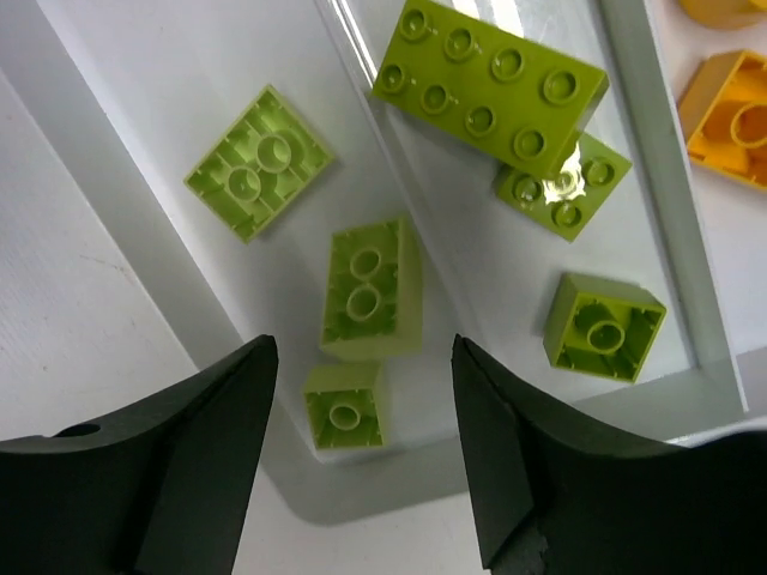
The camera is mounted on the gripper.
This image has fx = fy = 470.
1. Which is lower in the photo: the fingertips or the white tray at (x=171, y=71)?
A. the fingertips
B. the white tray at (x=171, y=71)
A.
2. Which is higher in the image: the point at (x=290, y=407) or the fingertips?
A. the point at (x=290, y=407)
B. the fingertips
B.
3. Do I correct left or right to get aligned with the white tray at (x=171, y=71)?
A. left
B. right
A.
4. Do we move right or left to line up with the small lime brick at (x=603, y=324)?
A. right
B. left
A.
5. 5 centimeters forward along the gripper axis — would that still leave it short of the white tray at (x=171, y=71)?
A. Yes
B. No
A.
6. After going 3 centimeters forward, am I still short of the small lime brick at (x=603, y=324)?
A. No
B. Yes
A.
